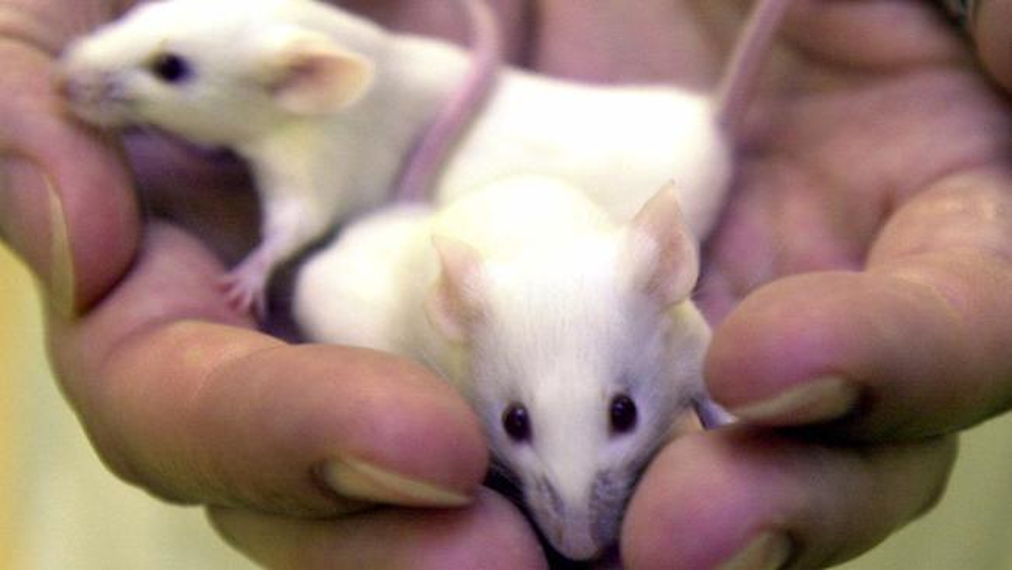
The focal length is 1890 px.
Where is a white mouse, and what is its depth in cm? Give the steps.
Pixel: (531, 332)
Opposite edges: (354, 223), (671, 419)
Span in the image = √((671 − 354)² + (419 − 223)²) = 373 px
Real span ≈ 3.7 cm
Distance from the camera = focal length × real span / span in the image = 1890 × 3.7 / 373 = 18.7 cm
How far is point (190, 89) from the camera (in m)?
0.239
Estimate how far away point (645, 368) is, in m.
0.185
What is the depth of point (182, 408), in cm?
17.7
